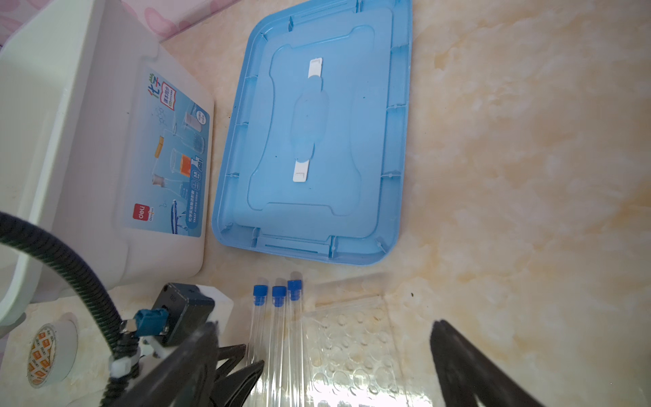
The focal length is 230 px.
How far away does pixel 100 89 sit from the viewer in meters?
0.216

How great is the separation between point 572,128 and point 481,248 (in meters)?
0.125

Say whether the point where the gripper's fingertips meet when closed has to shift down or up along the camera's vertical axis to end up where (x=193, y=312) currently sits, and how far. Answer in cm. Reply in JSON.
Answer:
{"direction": "down", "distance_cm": 1.9}

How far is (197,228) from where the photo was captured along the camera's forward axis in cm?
31.1

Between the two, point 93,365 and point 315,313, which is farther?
point 93,365

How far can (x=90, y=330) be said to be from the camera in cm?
38.2

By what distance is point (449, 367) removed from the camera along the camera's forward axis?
8.0cm

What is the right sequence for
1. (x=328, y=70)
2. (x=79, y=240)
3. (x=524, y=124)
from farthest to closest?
(x=328, y=70)
(x=524, y=124)
(x=79, y=240)

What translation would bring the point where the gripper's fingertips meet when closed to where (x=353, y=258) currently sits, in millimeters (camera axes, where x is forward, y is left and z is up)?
(147, -33, -4)

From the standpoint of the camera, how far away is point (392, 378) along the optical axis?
0.687 feet

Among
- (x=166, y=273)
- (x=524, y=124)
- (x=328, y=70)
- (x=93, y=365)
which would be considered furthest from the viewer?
(x=93, y=365)

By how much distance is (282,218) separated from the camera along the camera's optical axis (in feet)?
0.926

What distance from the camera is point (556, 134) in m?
0.202

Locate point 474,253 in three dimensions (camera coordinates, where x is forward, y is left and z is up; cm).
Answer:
(20.6, -13.7, -4.2)

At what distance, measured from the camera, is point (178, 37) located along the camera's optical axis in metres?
0.474

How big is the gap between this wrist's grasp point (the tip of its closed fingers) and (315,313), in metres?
0.166

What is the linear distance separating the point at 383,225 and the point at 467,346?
0.534 ft

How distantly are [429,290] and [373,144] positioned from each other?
151 mm

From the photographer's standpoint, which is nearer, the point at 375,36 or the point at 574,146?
the point at 574,146

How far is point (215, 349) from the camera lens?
0.302 feet

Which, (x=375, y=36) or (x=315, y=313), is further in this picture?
(x=375, y=36)

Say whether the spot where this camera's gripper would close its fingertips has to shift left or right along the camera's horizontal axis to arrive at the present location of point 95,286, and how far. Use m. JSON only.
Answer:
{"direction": "left", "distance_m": 0.126}

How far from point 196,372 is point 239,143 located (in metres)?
0.303

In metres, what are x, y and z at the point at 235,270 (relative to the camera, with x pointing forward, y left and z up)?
(0.299, 0.116, -0.081)

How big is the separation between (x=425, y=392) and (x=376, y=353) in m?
0.047

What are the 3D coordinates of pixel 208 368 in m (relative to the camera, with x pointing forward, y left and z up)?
(0.087, 0.044, -0.058)

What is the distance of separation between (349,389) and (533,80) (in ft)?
1.081
